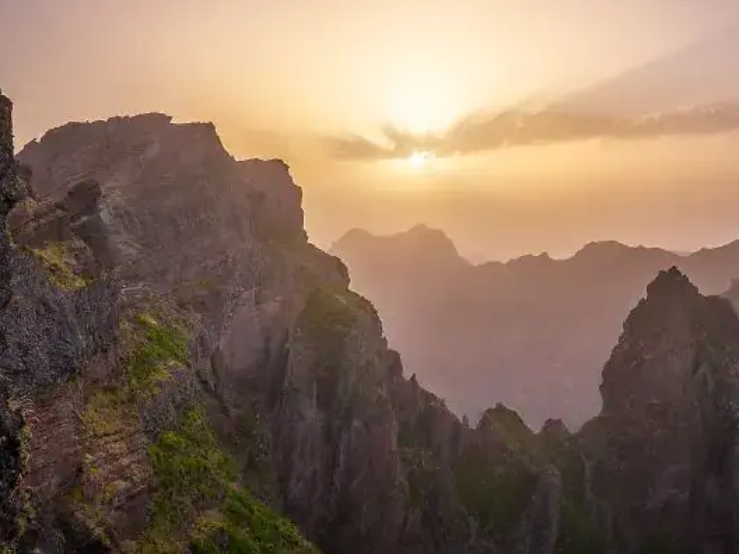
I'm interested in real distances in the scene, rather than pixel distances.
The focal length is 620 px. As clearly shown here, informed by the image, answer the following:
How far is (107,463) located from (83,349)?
5.91 m

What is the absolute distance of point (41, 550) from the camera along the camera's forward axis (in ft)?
75.2

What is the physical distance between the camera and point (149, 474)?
3651cm

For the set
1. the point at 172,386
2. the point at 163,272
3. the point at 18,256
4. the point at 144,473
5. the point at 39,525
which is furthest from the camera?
the point at 163,272

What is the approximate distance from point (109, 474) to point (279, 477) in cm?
5265

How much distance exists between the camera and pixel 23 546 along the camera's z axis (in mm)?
20970

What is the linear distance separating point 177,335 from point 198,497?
22239 mm

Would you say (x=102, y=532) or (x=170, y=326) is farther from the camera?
(x=170, y=326)

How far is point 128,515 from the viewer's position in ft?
112

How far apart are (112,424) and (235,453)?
3590 centimetres

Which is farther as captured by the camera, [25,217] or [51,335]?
[25,217]

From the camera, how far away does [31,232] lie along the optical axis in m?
37.9

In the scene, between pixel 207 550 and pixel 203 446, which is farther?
pixel 203 446

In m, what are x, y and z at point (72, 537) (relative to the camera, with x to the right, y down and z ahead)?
(-12.00, 10.45, 27.14)

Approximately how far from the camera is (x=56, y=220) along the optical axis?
41.2 metres

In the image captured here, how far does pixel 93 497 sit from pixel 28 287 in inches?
395

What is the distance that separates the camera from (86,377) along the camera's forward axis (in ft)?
112

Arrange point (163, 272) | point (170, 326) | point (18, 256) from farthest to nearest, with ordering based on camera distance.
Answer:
1. point (163, 272)
2. point (170, 326)
3. point (18, 256)

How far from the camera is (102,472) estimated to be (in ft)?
107

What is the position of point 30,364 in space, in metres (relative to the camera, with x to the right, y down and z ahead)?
(-14.41, 3.60, 27.99)

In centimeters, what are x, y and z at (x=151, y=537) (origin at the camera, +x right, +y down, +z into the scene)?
(-1170, 1395, 3590)

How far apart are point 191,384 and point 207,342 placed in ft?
54.5

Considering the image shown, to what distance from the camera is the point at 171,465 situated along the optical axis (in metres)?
44.5
